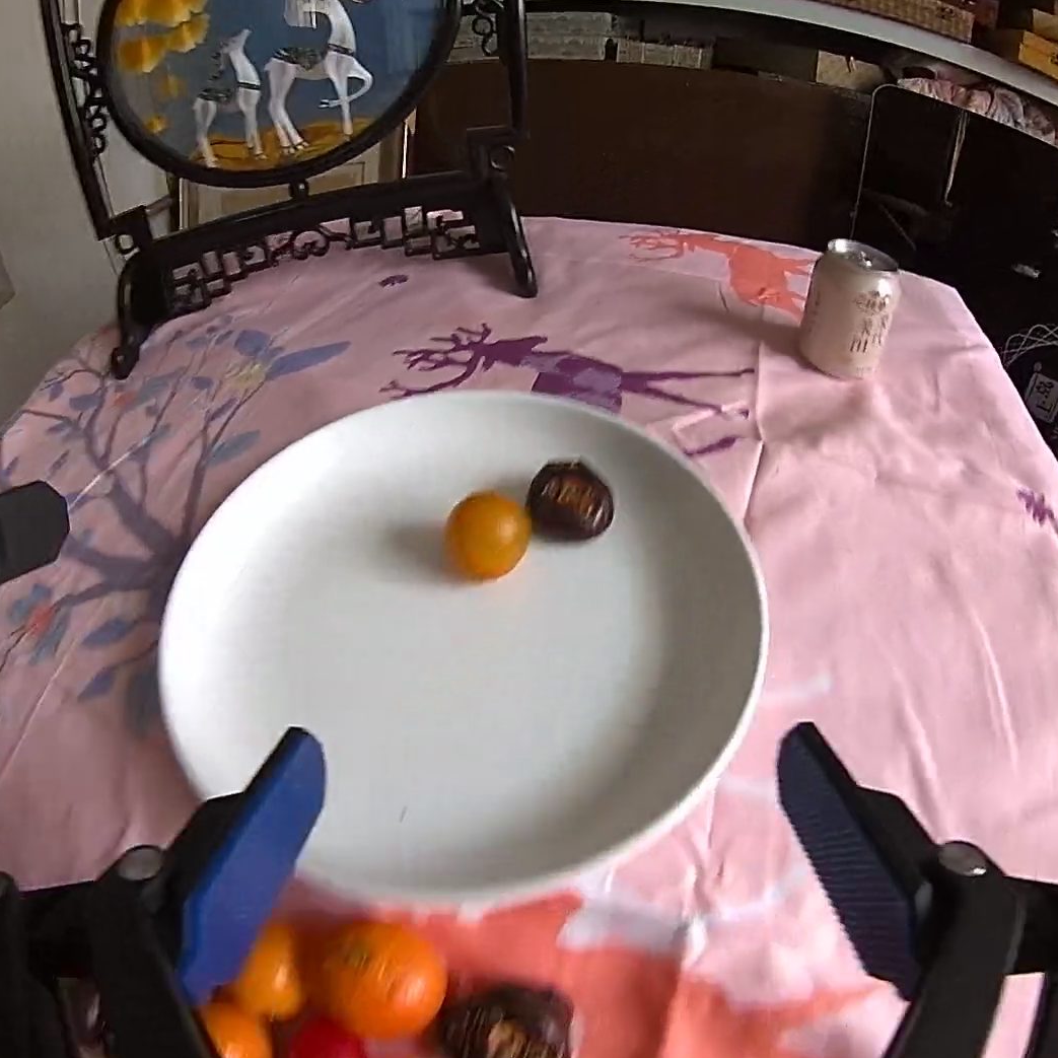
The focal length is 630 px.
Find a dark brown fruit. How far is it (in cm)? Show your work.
Pixel: (569, 501)
Edge pixels: (525, 501), (614, 501)
Size in pixels = 614 - 525 = 89 px
Real size ≈ 4.1 cm
Depth = focal length × real size / size in pixels = 630 × 4.1 / 89 = 29.0 cm
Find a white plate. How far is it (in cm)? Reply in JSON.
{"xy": [462, 773], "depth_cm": 22.5}
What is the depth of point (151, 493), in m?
0.336
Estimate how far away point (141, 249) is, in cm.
42.1
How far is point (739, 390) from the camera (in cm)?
38.0
